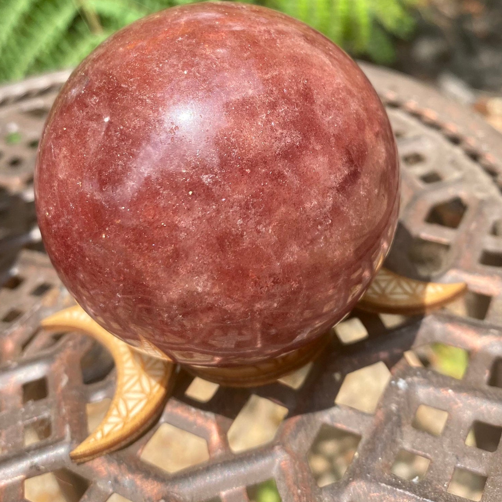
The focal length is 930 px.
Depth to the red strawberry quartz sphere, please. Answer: That's 9 inches.
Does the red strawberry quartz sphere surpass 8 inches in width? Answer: No.
